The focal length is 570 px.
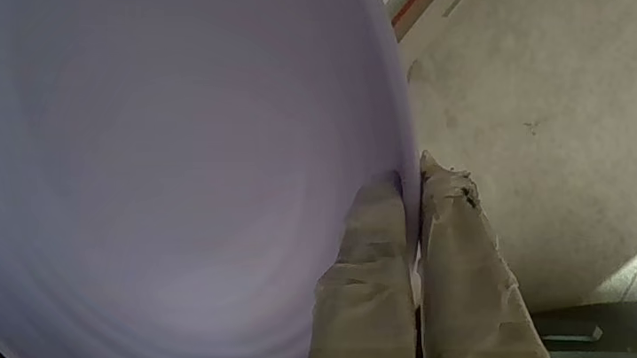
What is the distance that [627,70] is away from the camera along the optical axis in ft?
1.98

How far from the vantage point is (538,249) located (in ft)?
2.27

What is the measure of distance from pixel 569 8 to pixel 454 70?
141 millimetres

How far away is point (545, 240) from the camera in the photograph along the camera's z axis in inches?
26.99

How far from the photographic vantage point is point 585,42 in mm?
613

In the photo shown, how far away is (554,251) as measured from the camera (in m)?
0.69

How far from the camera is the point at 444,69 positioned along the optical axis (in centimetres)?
68.4

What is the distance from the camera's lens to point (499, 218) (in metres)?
0.70

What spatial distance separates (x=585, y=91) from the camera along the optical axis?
0.63 meters

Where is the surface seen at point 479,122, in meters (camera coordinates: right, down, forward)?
(0.196, -0.068, 0.683)

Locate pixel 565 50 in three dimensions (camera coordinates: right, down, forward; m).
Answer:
(0.276, -0.144, 0.624)

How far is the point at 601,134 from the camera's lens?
63.0 centimetres

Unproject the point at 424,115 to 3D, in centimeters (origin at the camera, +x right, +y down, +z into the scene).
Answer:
(13.3, -7.9, 71.2)
